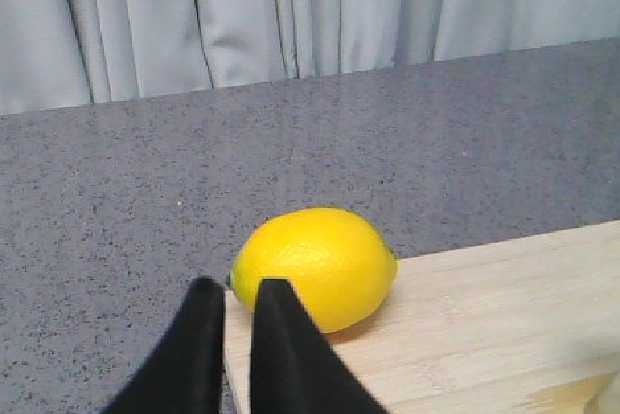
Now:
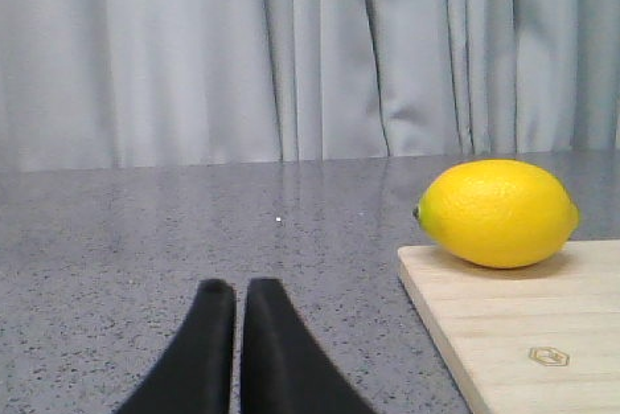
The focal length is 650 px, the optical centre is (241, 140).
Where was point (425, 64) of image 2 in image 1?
out of view
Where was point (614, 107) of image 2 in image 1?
[435, 19]
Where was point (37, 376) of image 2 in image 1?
out of view
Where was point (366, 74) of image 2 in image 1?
[181, 0]
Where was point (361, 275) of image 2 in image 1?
hidden
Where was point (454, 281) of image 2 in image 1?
hidden
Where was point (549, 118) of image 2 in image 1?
[373, 36]
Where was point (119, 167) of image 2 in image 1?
out of view
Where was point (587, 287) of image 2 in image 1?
[403, 351]
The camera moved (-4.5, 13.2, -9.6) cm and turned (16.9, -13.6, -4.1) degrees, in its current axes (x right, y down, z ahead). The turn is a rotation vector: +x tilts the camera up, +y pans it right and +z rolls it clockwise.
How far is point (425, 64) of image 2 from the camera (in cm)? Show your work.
Same point in image 1: out of view, so can't triangulate
Depth ≈ 72.7 cm
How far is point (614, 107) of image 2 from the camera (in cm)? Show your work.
Same point in image 1: (435, 19)
Lens distortion: small
Without the rotation = (435, 19) rotated by (-16.9, 13.6, 4.1) degrees = (620, 232)
Parallax in y = 232 - 107 = 125 px
Pixels from centre = 232 - 140 = 92 px
Depth = (focal length × move down - pixels from centre × move ahead) / parallax = (650 × 13.2 - 92 × (-9.6)) / 125 = (8580 - (-883.2)) / 125 = 9463.2 / 125 = 75.7 cm
